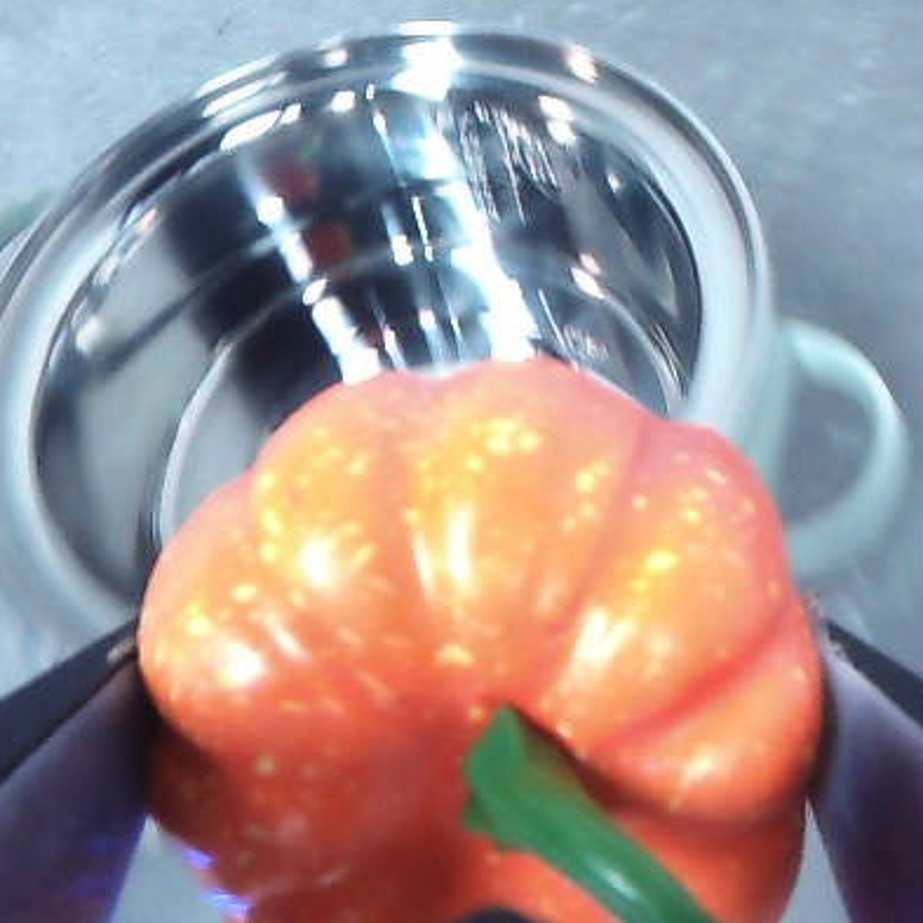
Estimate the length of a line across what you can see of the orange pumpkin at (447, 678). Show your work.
Real size ~ 7.4 cm
Edges: (146, 678), (818, 678)
Apparent size = 818 - 146 = 672 px
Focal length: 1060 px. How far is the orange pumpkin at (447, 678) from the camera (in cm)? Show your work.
Depth = focal length * real size / apparent size = 1060 * 7.4 / 672 = 11.7 cm
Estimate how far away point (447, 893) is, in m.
0.114
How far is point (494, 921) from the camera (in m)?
0.078
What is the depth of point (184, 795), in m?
0.116
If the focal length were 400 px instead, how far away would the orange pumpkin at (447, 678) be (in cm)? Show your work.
Depth = focal length * real size / apparent size = 400 * 7.4 / 672 = 4.4 cm
